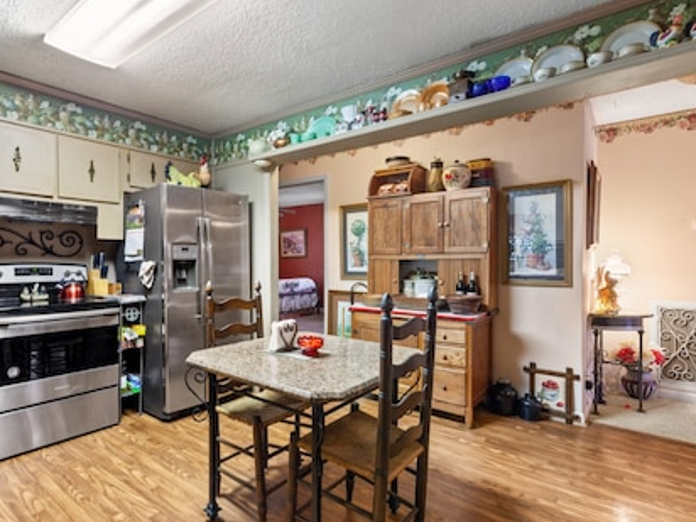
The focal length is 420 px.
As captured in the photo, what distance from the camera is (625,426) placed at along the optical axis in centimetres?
344

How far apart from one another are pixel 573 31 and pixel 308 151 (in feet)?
5.71

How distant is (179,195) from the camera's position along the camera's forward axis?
121 inches

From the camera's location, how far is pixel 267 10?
6.75 ft

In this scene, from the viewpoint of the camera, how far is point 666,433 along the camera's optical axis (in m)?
3.35

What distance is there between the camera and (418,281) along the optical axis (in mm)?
3897

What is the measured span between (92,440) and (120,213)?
172 cm

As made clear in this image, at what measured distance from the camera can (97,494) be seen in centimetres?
203

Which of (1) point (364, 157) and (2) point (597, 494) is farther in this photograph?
(1) point (364, 157)

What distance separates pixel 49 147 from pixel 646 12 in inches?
143

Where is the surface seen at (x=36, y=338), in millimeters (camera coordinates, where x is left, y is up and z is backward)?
(2032, -506, -2431)

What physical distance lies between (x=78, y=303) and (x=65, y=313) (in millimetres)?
166

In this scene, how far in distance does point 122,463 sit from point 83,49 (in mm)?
2422

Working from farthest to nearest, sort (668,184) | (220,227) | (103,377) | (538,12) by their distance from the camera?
(668,184)
(220,227)
(103,377)
(538,12)

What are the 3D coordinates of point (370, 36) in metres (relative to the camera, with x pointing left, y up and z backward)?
(-0.11, 1.30, -2.42)

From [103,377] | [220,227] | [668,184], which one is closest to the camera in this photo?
[103,377]

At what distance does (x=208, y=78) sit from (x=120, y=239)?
1507 mm

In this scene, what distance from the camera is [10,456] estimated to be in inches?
90.9

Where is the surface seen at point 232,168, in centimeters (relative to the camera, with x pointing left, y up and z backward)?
(112, 88, -379)

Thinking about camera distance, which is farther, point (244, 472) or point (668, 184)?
point (668, 184)

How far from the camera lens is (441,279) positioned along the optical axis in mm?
3774

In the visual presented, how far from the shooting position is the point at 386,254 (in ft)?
13.0

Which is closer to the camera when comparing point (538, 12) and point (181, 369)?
point (538, 12)
